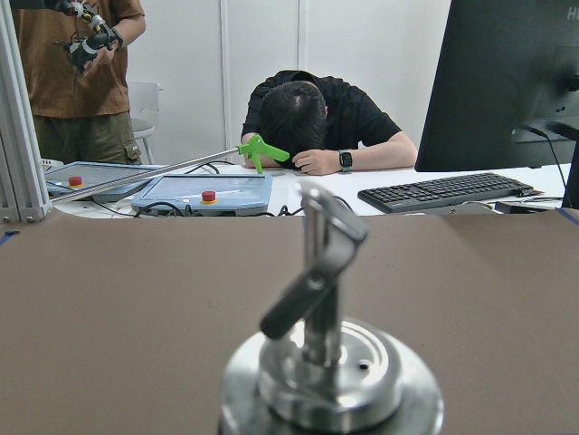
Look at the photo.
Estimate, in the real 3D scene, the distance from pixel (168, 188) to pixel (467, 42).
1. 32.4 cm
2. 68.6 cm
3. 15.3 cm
2. 68.6 cm
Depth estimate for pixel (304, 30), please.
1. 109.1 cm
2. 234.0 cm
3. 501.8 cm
2. 234.0 cm
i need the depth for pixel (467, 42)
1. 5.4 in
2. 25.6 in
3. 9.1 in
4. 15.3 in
2. 25.6 in
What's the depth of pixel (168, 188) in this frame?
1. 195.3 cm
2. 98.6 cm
2. 98.6 cm
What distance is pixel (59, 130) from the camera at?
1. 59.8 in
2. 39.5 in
1. 59.8 in
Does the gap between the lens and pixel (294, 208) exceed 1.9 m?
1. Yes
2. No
2. No
